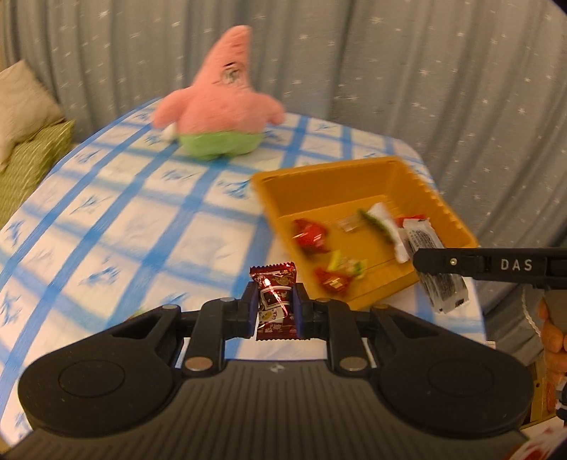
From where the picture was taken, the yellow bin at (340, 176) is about 38.7 centimetres away.
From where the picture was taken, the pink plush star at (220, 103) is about 38.6 centimetres away.
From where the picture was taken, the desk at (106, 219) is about 34.0 centimetres away.
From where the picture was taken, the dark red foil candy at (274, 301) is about 14.7 centimetres away.
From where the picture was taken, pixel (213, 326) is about 7.9 centimetres away.
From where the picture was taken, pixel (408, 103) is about 63.2 centimetres away.
